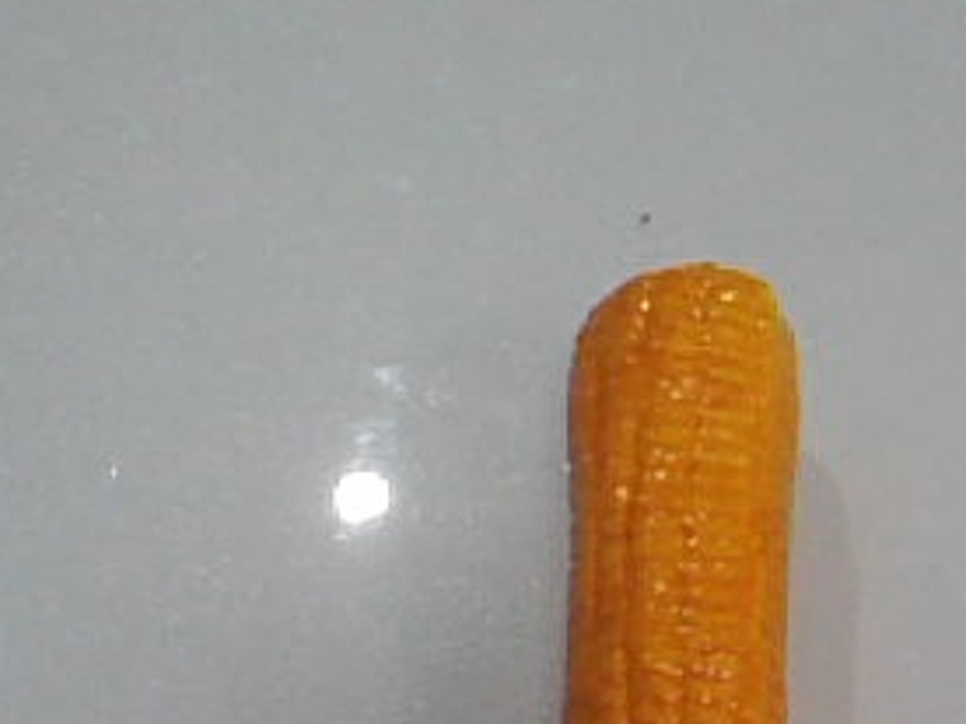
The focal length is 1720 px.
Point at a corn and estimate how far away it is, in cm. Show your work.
Pixel: (684, 375)
Edges: (570, 625), (784, 629)
Size in the image = √((784 − 570)² + (629 − 625)²) = 214 px
Actual size ≈ 3.7 cm
Depth = focal length × actual size / size in the image = 1720 × 3.7 / 214 = 29.7 cm
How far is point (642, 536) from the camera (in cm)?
29.8
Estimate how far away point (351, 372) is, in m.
0.370
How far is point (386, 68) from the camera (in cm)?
40.9
